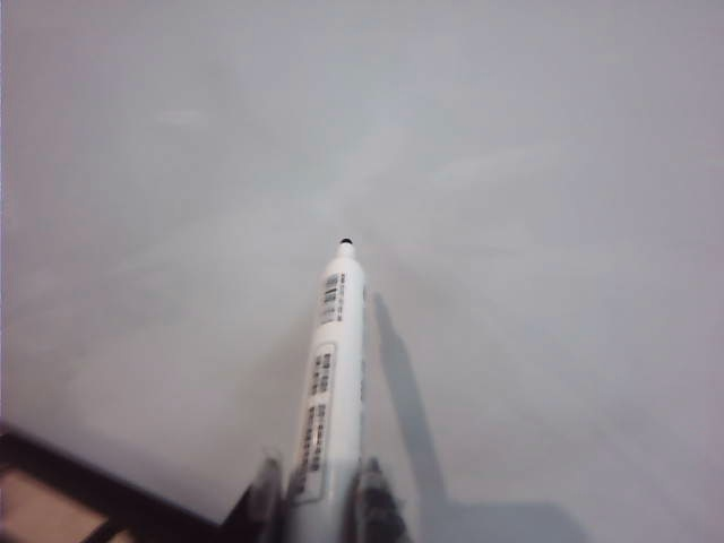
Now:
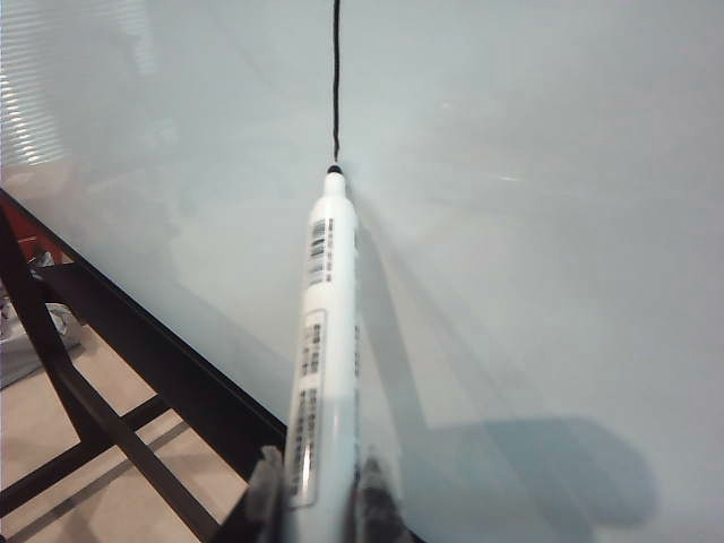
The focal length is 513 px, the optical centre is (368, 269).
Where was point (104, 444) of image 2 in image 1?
out of view
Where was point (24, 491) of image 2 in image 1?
out of view
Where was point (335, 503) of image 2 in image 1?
moved
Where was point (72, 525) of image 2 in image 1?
out of view
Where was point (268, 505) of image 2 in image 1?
on the gripper
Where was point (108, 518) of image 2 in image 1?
out of view
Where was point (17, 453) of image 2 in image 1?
out of view
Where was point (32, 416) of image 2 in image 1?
out of view
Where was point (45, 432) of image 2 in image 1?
out of view
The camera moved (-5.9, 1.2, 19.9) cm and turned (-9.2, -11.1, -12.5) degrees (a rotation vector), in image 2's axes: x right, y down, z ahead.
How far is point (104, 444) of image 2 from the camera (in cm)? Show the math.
Match in image 1: out of view, so can't triangulate
Depth ≈ 109.5 cm
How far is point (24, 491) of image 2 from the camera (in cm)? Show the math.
Match in image 1: out of view, so can't triangulate
Depth ≈ 97.9 cm
